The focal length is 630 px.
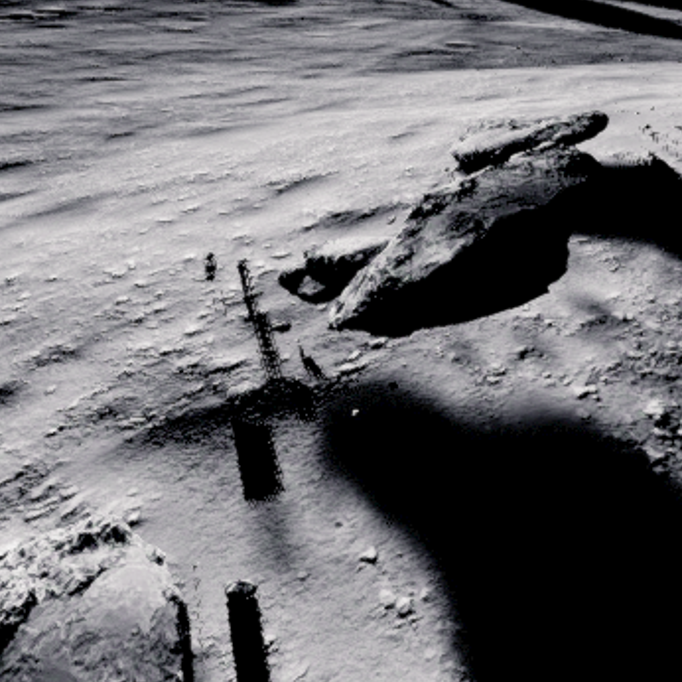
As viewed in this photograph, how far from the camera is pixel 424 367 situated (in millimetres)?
2813

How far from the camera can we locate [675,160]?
409cm

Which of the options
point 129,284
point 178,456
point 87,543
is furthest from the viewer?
point 129,284

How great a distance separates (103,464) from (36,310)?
172 centimetres

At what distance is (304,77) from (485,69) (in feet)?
11.1

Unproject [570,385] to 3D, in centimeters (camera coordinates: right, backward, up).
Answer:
(93, -251, -17)

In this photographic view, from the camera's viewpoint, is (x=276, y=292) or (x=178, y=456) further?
(x=276, y=292)

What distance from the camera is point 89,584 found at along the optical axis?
2.08 metres

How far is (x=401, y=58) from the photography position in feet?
38.7

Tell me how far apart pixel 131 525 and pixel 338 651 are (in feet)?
3.07

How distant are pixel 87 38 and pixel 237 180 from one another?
37.3ft

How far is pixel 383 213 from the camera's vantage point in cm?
429

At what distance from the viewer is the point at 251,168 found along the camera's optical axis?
19.4 feet

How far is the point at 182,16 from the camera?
16486 mm

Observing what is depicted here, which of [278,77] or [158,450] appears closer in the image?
[158,450]

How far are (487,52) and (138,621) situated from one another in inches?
508

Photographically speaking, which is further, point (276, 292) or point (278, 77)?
point (278, 77)

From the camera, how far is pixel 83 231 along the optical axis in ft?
17.0

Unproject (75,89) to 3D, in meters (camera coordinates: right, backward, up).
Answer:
(-4.49, -10.84, 4.32)

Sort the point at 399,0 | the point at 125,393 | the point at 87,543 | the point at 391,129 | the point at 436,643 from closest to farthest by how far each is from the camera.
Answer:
the point at 436,643
the point at 87,543
the point at 125,393
the point at 391,129
the point at 399,0

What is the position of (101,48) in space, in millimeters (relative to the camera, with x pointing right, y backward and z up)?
(-5160, -13529, 6363)

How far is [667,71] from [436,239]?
906 centimetres

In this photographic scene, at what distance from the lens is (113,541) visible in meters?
2.24
